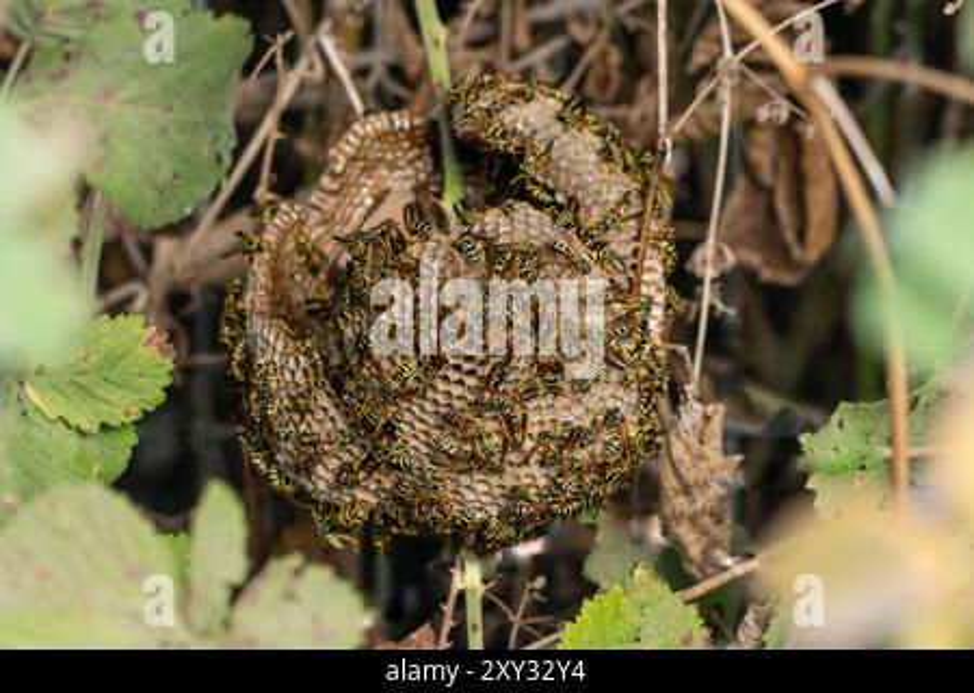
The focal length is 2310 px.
[INFO] the wasp nest comb located at (440, 386) width, estimated: 153 millimetres
[INFO] the plant stem located at (94, 245) width: 6 millimetres
[INFO] approx. length of the curled dry leaf located at (698, 490): 62 millimetres
[INFO] the green leaf located at (104, 375) physical width: 34 millimetres
[INFO] the green leaf located at (104, 375) observed depth: 764 millimetres
[INFO] the curled dry leaf located at (698, 490) width: 27 millimetres
